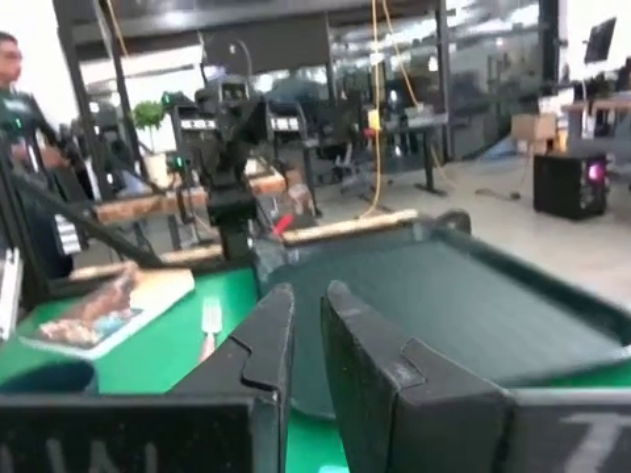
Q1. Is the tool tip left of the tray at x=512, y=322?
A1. Yes.

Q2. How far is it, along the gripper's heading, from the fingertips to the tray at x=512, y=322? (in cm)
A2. 28.9

